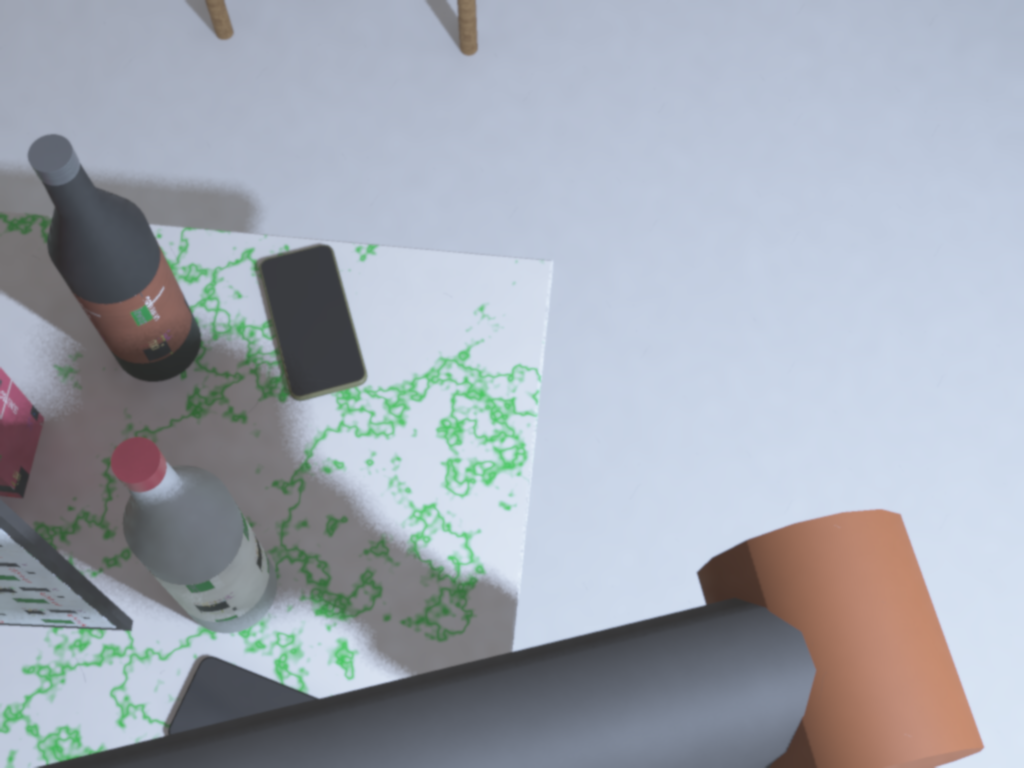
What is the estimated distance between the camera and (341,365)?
46.12 inches

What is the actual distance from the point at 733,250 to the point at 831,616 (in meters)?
1.414

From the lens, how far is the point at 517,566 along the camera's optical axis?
3.640 ft

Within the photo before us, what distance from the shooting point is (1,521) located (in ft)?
2.504

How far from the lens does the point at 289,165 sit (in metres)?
2.013

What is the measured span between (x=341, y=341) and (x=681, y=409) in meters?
0.781

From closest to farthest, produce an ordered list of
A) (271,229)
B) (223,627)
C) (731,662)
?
(731,662) → (223,627) → (271,229)

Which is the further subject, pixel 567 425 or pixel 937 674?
pixel 567 425

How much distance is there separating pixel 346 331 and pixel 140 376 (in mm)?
180

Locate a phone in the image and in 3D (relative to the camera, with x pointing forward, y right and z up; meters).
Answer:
[312,322], at (1.188, -0.174, 0.054)

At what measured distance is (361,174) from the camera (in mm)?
2007

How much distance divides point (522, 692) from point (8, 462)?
684 mm

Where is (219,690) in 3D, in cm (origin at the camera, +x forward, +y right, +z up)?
(106.2, -22.8, -23.9)

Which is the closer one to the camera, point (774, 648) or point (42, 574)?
point (774, 648)

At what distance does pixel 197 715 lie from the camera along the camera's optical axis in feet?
3.459

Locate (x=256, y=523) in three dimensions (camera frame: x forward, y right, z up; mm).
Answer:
(1124, -211, -115)

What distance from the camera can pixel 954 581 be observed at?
1763mm

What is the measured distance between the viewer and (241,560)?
0.974 m
